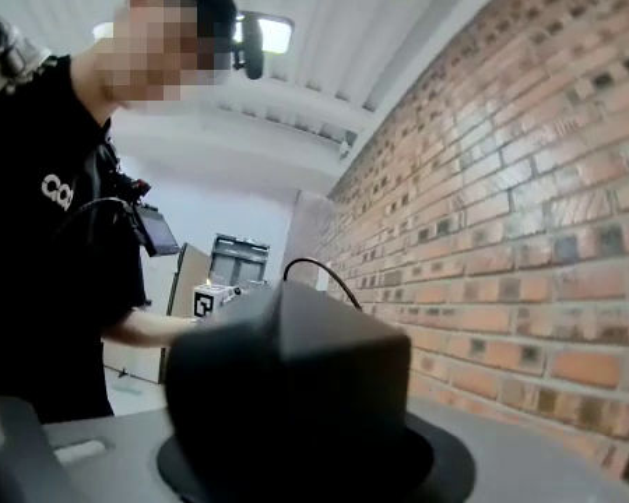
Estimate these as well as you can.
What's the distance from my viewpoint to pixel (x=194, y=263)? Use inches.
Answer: It's roughly 105.9 in from the lens.
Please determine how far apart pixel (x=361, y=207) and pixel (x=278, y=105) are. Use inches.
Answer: Looks like 45.5 in.
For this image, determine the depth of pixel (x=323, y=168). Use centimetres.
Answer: It's about 191.8 cm away.
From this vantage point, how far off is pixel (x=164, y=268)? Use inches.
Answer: About 88.4 in from the camera.
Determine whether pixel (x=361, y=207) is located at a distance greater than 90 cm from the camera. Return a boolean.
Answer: true
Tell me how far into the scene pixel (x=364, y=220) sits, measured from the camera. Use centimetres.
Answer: 109.4 cm or so.
